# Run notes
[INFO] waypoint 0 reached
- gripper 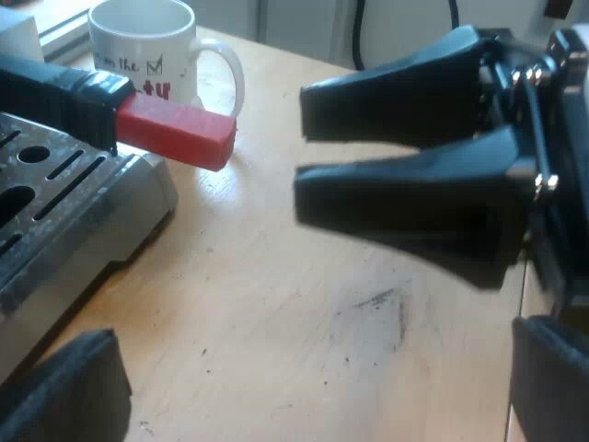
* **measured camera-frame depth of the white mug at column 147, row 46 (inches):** 16
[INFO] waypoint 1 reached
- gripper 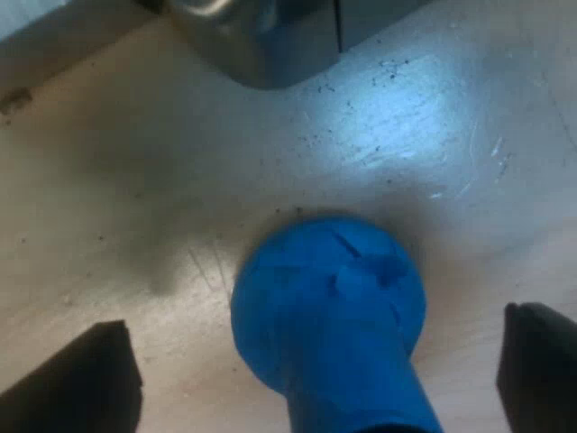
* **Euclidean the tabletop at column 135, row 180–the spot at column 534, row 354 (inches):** 4
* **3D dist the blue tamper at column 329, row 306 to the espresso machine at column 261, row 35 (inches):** 2
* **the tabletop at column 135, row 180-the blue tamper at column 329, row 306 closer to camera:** blue tamper
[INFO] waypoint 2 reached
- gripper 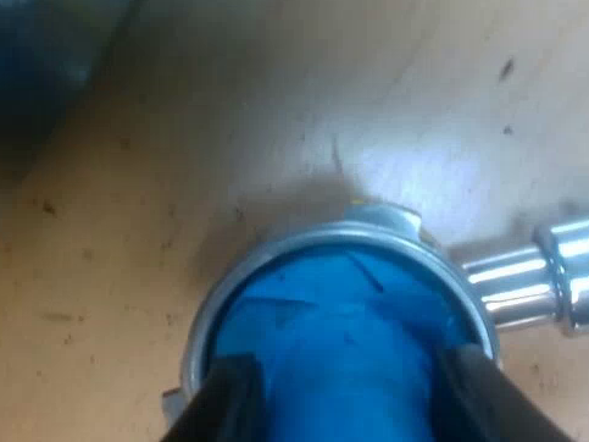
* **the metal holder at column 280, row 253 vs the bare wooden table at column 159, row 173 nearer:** metal holder
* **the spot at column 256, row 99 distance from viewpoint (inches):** 7
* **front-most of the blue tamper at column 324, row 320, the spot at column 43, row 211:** blue tamper at column 324, row 320
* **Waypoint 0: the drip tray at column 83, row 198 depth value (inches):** 13
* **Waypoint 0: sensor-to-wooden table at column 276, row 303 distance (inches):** 14
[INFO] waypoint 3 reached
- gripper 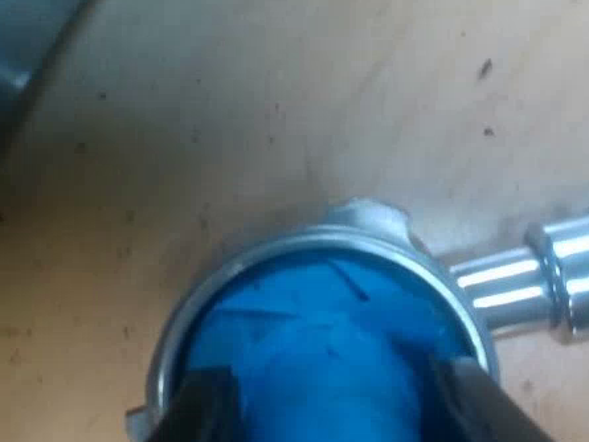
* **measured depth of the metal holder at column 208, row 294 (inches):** 5
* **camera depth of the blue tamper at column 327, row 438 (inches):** 4
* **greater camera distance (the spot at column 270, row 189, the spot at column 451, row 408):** spot at column 270, row 189
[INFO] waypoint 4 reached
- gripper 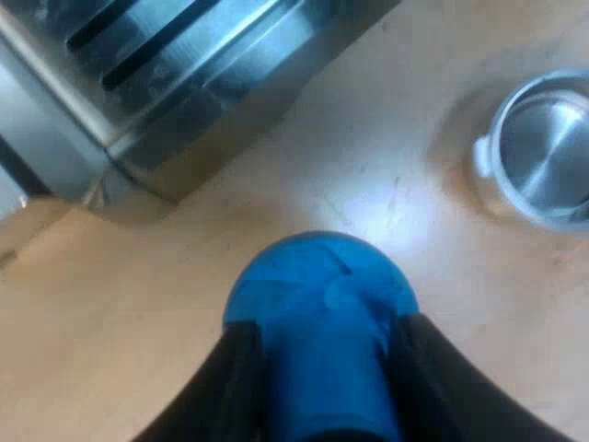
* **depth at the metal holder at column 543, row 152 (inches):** 9
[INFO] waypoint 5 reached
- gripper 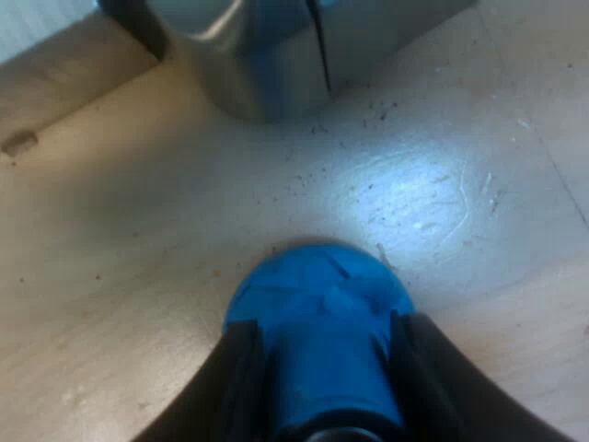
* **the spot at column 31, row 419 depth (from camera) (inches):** 6
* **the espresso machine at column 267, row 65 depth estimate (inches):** 4
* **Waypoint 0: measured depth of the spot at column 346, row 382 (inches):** 13
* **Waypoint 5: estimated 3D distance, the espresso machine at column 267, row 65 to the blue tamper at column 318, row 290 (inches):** 2
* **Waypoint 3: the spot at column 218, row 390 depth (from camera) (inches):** 4
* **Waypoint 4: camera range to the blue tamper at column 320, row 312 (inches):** 4
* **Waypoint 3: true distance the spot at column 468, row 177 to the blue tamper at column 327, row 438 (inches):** 4
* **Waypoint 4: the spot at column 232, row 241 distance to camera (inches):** 9
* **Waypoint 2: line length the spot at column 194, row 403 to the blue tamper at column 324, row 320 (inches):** 1
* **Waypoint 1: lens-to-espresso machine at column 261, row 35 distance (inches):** 3
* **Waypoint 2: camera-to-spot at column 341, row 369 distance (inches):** 4
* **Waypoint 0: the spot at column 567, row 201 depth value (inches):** 6
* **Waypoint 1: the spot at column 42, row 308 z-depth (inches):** 6
